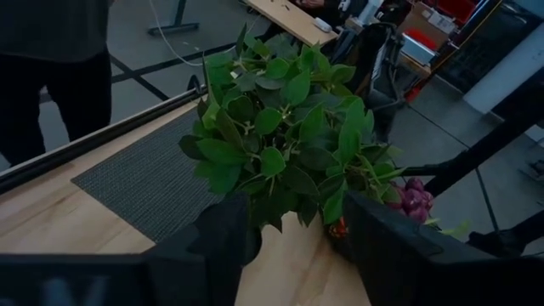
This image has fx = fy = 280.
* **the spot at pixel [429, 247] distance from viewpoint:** 0.062 m
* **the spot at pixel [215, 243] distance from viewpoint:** 0.064 m
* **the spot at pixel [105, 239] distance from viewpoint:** 0.466 m
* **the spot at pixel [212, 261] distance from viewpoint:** 0.061 m
